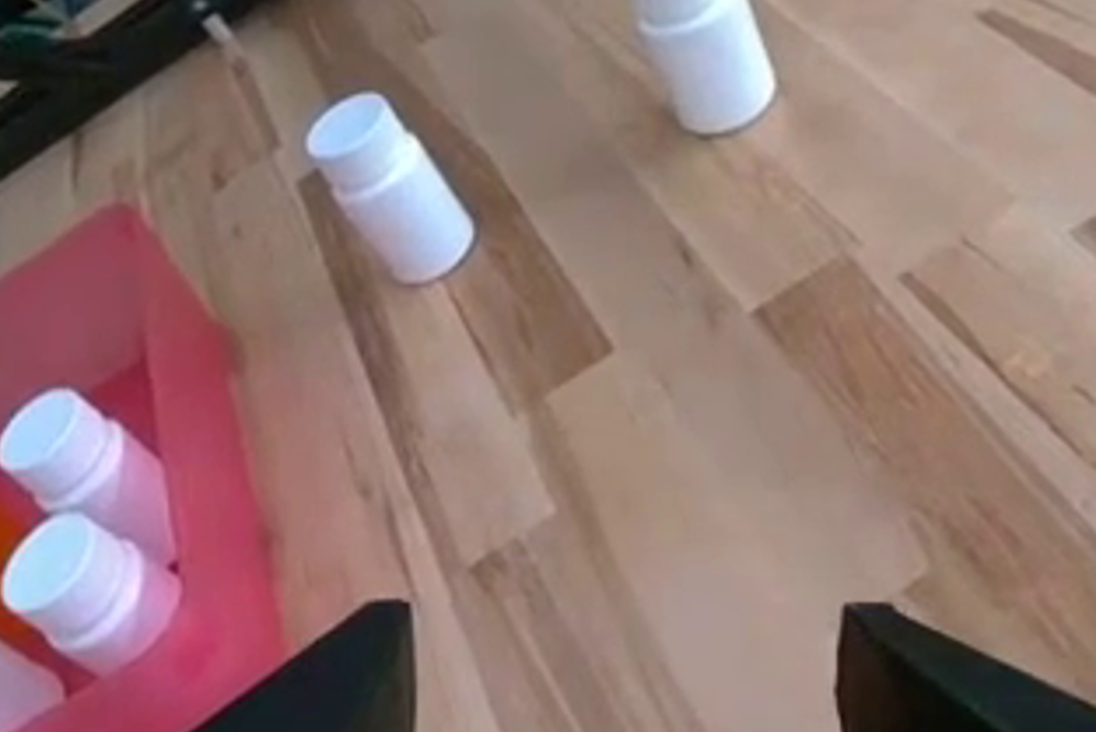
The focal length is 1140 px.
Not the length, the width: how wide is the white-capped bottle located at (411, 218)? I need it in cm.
4.0
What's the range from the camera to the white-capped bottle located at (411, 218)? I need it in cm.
45.0
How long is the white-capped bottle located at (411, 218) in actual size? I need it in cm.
7.6
